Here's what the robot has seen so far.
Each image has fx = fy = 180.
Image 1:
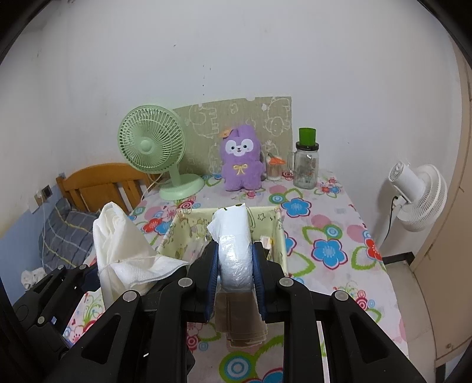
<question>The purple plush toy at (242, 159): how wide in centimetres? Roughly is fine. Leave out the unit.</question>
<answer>13</answer>
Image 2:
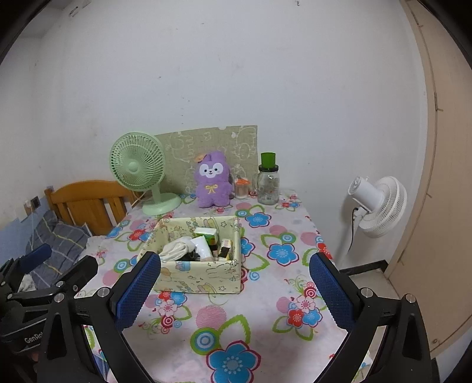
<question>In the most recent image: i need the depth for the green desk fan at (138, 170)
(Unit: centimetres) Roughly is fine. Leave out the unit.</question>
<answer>54</answer>
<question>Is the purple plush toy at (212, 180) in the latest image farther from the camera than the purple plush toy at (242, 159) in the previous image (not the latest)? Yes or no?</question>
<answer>Yes</answer>
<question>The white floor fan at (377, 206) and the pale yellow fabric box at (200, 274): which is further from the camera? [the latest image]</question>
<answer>white floor fan</answer>
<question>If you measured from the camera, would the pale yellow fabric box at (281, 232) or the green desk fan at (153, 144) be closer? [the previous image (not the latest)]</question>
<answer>pale yellow fabric box</answer>
